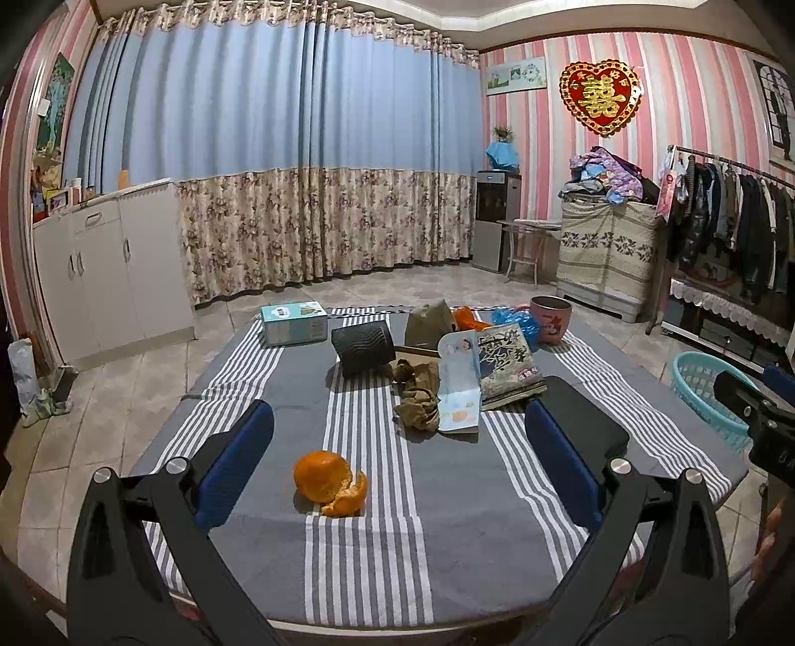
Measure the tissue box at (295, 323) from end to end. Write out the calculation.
Physical span ≈ 10.7 cm
Opposite edges: (262, 327), (327, 321)
Span in pixels = √((327 - 262)² + (327 - 321)²) = 65 px
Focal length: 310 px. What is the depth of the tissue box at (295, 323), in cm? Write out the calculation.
Distance from the camera = focal length × physical span / span in pixels = 310 × 10.7 / 65 = 51.0 cm
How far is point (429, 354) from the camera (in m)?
0.455
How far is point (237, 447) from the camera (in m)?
0.079
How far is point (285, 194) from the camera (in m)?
2.104
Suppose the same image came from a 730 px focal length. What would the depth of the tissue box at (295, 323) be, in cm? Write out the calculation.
Distance from the camera = focal length × physical span / span in pixels = 730 × 10.7 / 65 = 120.2 cm
